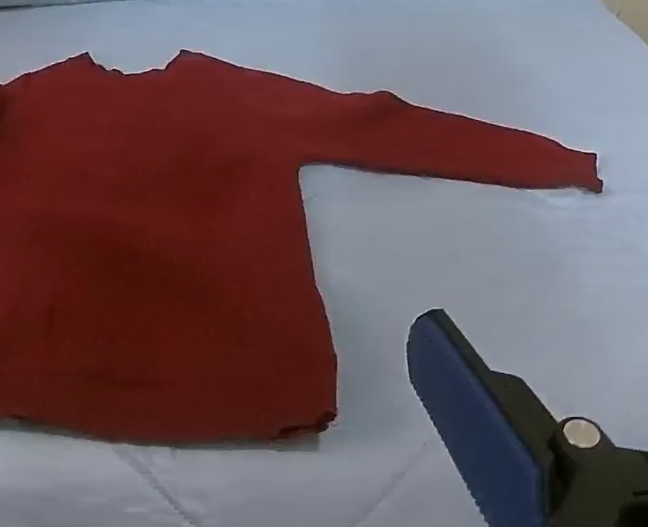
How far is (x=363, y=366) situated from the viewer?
0.455m

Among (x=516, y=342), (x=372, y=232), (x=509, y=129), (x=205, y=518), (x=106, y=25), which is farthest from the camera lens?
(x=106, y=25)

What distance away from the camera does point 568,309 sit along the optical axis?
51.1 centimetres

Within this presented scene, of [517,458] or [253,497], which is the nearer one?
[517,458]

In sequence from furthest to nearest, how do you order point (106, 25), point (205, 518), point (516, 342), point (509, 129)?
point (106, 25), point (509, 129), point (516, 342), point (205, 518)

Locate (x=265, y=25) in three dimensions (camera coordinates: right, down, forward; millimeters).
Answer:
(-81, -365, 794)

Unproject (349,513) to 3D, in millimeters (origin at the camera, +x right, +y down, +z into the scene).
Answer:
(28, 182, 376)

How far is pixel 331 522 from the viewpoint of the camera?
37.1 centimetres

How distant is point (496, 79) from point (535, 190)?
230 millimetres

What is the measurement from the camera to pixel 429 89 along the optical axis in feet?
2.362

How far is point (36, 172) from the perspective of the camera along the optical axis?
53.9 cm

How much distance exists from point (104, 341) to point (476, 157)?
46.0cm

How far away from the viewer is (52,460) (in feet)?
1.181

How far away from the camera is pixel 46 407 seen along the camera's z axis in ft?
1.230

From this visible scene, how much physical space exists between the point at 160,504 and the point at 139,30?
693 millimetres

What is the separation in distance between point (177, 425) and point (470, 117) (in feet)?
1.697

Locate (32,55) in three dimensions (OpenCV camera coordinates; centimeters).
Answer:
(-43.2, -31.0, 70.2)

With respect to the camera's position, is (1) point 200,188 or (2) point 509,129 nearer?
(1) point 200,188

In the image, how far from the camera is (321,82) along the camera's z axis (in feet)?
2.321

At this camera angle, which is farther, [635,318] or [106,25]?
[106,25]

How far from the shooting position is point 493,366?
1.525 feet

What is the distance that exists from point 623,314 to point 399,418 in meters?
0.270

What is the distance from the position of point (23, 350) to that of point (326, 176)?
354 millimetres
